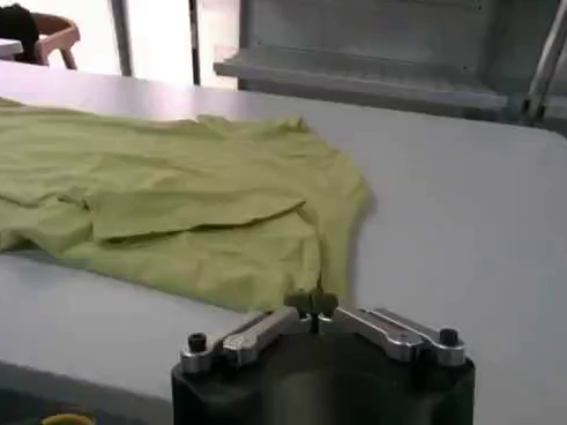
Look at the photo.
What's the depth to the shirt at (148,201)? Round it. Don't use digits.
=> thirty-two centimetres
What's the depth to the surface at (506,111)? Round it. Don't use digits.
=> one hundred twelve centimetres
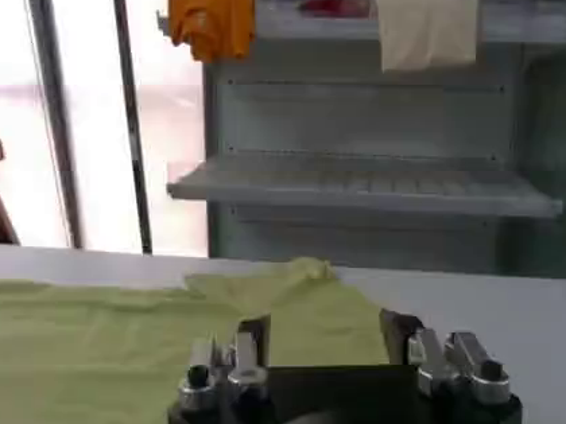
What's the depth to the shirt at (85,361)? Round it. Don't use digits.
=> thirty-four centimetres
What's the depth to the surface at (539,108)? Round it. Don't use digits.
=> one hundred eleven centimetres
